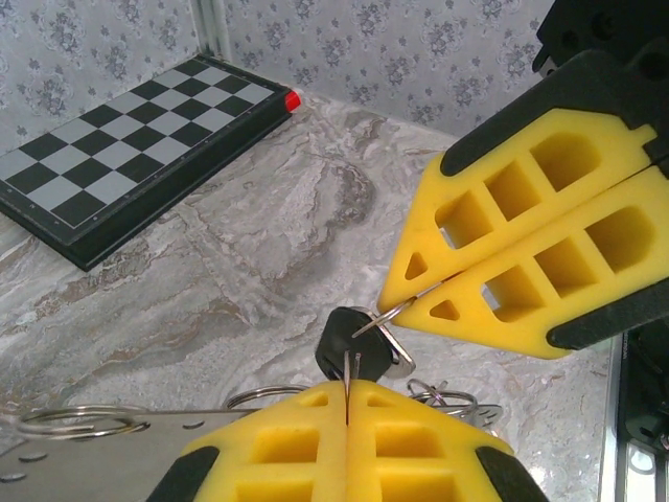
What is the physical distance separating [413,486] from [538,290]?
4.8 centimetres

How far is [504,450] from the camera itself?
6.2 centimetres

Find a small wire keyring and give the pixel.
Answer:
(374, 322)

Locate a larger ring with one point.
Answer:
(78, 424)

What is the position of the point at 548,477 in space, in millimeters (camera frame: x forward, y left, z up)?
(322, -166, -179)

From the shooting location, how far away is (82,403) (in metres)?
0.339

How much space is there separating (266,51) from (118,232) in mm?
479

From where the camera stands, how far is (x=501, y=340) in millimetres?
88

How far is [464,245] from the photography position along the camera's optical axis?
0.103 meters

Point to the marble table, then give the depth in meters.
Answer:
[240, 261], 0.440 meters

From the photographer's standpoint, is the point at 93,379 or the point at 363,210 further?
the point at 363,210

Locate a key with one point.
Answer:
(337,340)

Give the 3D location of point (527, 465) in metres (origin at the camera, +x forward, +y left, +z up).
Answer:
(0.327, -0.151, -0.172)

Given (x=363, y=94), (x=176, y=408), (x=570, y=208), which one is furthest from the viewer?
(x=363, y=94)

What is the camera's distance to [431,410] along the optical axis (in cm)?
7.5

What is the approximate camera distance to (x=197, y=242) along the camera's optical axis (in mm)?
453

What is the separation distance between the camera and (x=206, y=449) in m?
0.063

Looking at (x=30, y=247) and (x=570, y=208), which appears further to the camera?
(x=30, y=247)

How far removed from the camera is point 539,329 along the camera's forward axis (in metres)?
0.085

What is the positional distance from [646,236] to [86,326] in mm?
432
